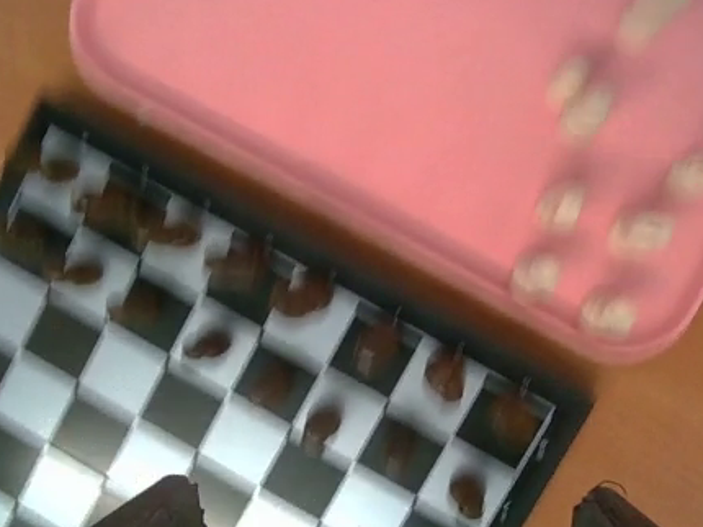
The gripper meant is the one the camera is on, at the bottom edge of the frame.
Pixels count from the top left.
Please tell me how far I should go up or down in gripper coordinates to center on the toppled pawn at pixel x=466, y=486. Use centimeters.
In the gripper frame, the vertical correction needed to align with the toppled pawn at pixel x=466, y=486 is 12.5 centimeters down.
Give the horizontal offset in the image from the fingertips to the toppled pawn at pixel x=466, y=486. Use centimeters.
Measured sideways from the fingers, the position of the toppled pawn at pixel x=466, y=486 is 3.2 centimeters right.
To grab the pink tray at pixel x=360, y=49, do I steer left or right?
The lateral correction needed for the pink tray at pixel x=360, y=49 is to the left.
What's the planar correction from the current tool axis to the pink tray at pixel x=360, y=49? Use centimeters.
Aligning the claw with the pink tray at pixel x=360, y=49 in the gripper's own frame takes 1.6 centimeters left and 4.4 centimeters up.
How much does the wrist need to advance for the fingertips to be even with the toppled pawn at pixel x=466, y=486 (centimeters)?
In the gripper's forward direction, the gap from the tips to the toppled pawn at pixel x=466, y=486 measures 14.3 centimeters.
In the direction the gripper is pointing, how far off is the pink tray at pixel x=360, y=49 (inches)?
The approach depth from the fingertips to the pink tray at pixel x=360, y=49 is about 9.2 inches.
